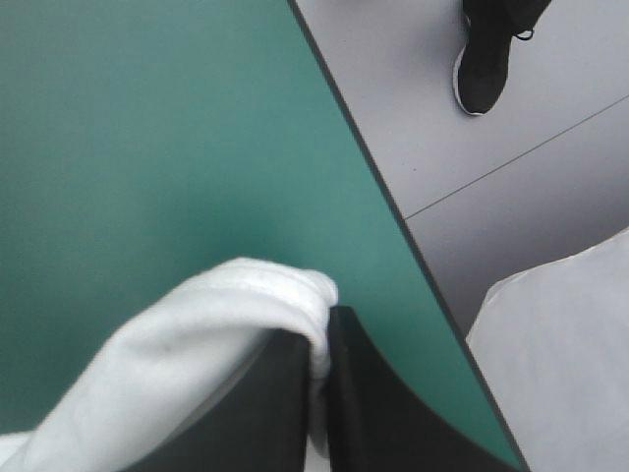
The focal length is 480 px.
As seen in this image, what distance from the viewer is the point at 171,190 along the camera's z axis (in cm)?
14.8

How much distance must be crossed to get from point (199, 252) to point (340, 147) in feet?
0.184

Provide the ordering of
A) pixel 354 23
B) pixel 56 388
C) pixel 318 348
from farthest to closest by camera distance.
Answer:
pixel 354 23 > pixel 56 388 > pixel 318 348

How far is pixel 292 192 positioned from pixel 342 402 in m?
0.085

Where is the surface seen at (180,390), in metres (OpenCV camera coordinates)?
(-0.032, 0.043, 0.118)

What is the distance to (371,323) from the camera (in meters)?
0.156

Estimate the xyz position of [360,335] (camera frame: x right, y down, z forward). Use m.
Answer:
(0.010, 0.025, 0.101)

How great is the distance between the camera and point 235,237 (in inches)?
5.92

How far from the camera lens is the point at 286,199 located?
15.4cm

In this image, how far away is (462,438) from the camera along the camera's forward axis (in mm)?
68

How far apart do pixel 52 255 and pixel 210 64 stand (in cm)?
7.4

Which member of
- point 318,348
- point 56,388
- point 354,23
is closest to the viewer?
point 318,348

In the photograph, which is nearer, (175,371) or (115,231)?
(175,371)

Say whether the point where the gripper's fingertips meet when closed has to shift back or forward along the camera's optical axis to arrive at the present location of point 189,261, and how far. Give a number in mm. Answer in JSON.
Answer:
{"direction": "forward", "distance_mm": 25}

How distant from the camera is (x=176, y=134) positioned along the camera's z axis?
0.150 meters

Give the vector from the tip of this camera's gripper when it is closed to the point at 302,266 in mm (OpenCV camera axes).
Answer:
(-5, -15, 30)

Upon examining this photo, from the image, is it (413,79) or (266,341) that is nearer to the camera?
(266,341)

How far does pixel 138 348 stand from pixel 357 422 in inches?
2.63

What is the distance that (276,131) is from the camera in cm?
15.5

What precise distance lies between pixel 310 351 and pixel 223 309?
25 millimetres

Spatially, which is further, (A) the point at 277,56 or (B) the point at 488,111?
(B) the point at 488,111

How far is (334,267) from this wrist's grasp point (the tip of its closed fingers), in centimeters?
3.6

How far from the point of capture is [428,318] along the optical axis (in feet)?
0.522

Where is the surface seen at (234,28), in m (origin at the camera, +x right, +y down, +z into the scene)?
(-0.025, -0.059, 0.155)

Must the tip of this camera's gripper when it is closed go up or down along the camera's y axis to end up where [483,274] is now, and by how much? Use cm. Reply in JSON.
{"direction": "down", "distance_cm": 6.9}

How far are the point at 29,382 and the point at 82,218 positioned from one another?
0.157ft

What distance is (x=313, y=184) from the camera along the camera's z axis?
0.156 meters
